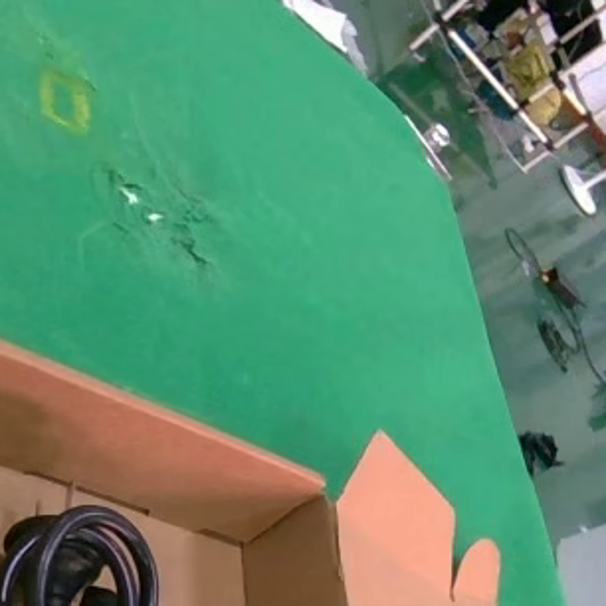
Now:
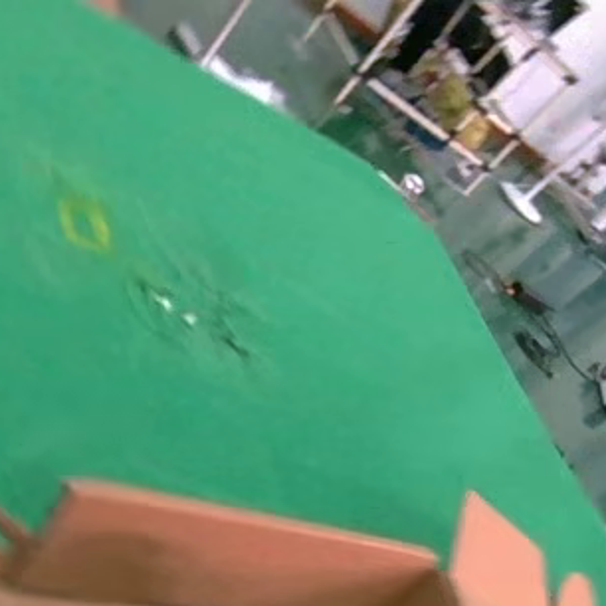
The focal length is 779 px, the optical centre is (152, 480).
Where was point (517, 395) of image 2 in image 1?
[487, 362]
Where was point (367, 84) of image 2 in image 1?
[446, 34]
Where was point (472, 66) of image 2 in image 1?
[560, 35]
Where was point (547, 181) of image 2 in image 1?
out of view
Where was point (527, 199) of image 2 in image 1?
[586, 187]
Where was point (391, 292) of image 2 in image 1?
[381, 236]
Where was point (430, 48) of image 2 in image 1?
[522, 7]
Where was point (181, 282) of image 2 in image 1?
[154, 180]
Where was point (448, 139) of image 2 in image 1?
[518, 109]
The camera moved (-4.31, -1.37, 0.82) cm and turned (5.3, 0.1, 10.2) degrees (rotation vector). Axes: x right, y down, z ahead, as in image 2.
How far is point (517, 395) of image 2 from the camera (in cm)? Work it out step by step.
Match in image 1: (487, 362)
Lens distortion: small
Corrected for the turn = (487, 362) rotated by (-5.3, -0.1, -10.2) degrees = (462, 378)
Disparity in x = 462 − 517 = -55 px
Pixels from centre = 462 − 152 = 310 px
Depth = (focal length × move right − pixels from centre × move ahead) ÷ disparity = (779 × (-4.31) − 310 × 0.82) ÷ (-55) = (-3357.49 − 254.2) ÷ (-55) = -3611.69 ÷ (-55) = 65.7 cm
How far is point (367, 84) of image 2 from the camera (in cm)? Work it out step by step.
Match in image 1: (446, 34)
Lens distortion: too large to triangulate
Depth ≈ 433.6 cm
